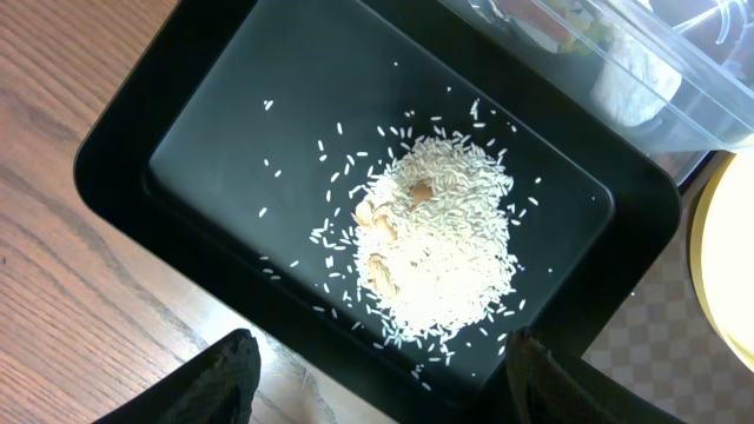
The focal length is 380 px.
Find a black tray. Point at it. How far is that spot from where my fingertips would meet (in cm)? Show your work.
Where the fingertips would meet: at (376, 348), depth: about 9.5 cm
Black tray: at (315, 51), depth: about 22.3 cm
Forward = object depth - fingertip depth = 22.3 - 9.5 = 12.8 cm
Right of the fingertips: about -3.7 cm
Down from the fingertips: about -12.8 cm
Straight-line distance = sqrt(forward^2 + right^2 + down^2) = sqrt(12.8^2 + (-3.7)^2 + (-12.8)^2) = 18.5 cm
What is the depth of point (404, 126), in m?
0.226
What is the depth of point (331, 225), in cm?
22.9
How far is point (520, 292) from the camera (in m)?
0.234
